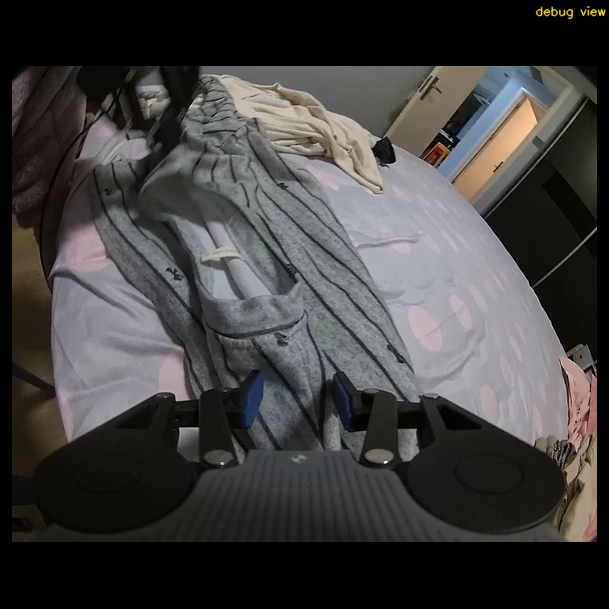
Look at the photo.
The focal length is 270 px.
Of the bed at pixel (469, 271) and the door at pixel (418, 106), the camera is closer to the bed.
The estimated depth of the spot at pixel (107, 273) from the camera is 7.9 inches.
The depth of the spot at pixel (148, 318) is 7.9 inches.
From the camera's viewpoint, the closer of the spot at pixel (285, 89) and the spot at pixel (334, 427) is the spot at pixel (334, 427).
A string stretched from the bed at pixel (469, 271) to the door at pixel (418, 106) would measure 74.6 inches.
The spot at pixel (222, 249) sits 8.5 inches from the camera.
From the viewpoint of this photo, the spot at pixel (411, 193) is 28.4 inches away.
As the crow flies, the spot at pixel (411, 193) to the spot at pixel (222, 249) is 27.9 inches.
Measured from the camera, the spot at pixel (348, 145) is 20.7 inches away.
